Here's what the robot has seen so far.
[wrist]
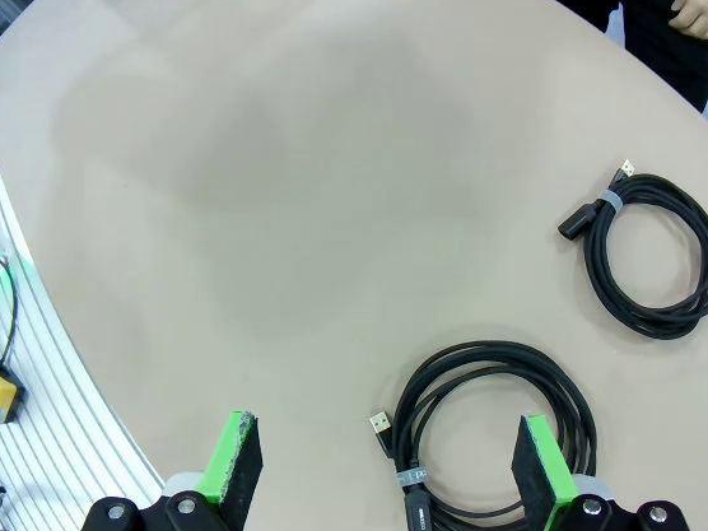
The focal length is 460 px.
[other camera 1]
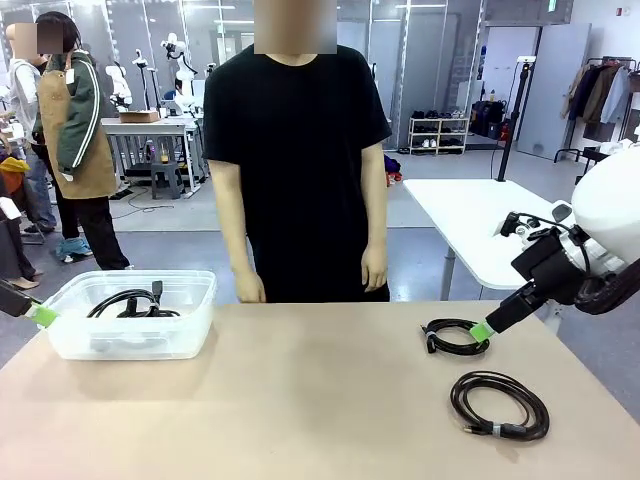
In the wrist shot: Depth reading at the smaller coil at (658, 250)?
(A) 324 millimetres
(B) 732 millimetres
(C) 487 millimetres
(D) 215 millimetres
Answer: (A) 324 millimetres
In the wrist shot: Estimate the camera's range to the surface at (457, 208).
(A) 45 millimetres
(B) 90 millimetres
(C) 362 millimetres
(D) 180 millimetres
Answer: (C) 362 millimetres
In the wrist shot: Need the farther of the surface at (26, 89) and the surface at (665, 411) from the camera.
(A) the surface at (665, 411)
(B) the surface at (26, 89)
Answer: (B) the surface at (26, 89)
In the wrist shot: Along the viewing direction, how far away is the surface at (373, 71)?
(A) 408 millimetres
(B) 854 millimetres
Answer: (A) 408 millimetres
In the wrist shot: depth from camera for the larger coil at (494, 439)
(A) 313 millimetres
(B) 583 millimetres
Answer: (A) 313 millimetres
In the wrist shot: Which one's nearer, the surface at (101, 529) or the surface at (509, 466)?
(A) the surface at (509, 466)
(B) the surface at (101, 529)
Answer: (B) the surface at (101, 529)
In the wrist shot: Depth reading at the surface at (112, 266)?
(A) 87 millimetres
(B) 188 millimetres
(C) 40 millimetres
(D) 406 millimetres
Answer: (D) 406 millimetres
